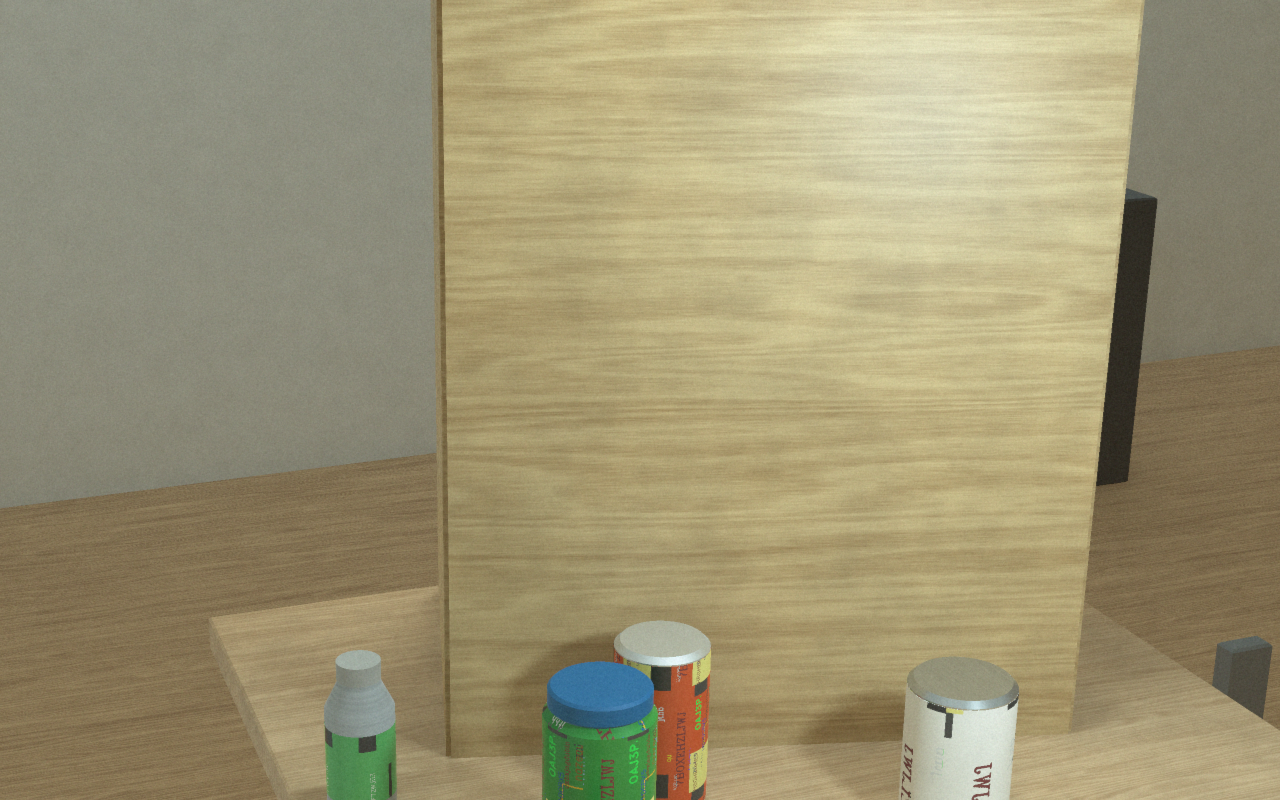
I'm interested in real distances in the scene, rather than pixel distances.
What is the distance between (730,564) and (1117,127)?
1.321 feet

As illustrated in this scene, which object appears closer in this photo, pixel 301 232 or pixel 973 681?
pixel 973 681

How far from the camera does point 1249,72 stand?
15.454ft

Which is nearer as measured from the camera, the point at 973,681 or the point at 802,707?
the point at 973,681

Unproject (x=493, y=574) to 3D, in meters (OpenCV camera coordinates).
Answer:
(-0.103, 0.122, 1.331)

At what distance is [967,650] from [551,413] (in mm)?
361

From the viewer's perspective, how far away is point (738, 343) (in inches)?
51.15

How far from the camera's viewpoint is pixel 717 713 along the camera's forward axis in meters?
1.39

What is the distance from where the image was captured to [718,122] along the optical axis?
4.101ft

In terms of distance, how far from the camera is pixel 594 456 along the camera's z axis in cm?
131.2

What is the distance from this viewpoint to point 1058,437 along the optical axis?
1.35 m

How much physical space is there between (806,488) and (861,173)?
0.23 metres

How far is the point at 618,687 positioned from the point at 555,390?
0.706 ft

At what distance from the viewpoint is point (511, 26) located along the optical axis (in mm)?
1215

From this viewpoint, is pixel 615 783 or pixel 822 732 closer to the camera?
pixel 615 783

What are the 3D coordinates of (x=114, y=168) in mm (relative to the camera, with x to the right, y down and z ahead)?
(-1005, -443, 3630)

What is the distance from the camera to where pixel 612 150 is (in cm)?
124.7
